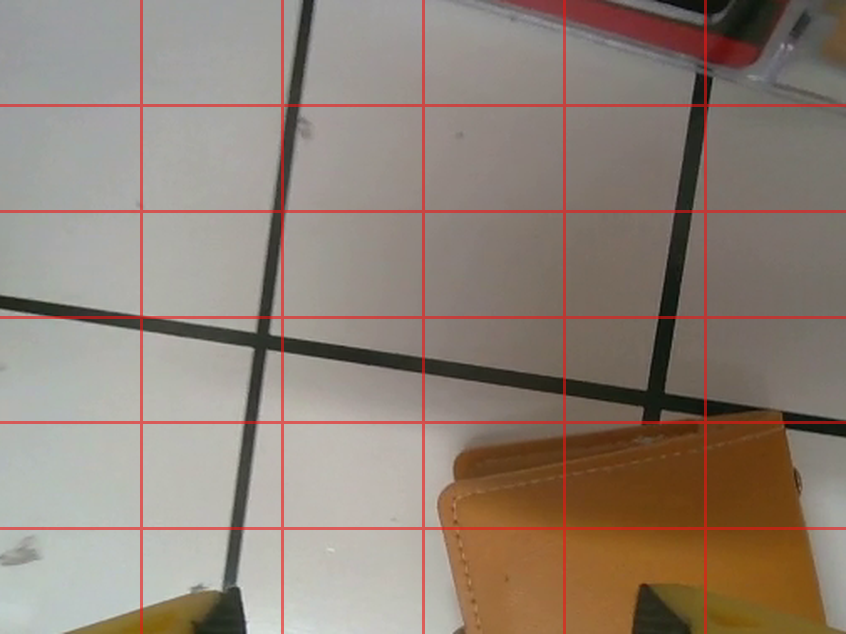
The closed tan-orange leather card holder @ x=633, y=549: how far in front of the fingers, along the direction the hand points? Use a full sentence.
Looking down the gripper's axis, the fingertips are behind the closed tan-orange leather card holder @ x=633, y=549 by 1.6 inches.
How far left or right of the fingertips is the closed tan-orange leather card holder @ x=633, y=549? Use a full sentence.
The lateral move that lines the hand up with the closed tan-orange leather card holder @ x=633, y=549 is 1.7 inches to the right.
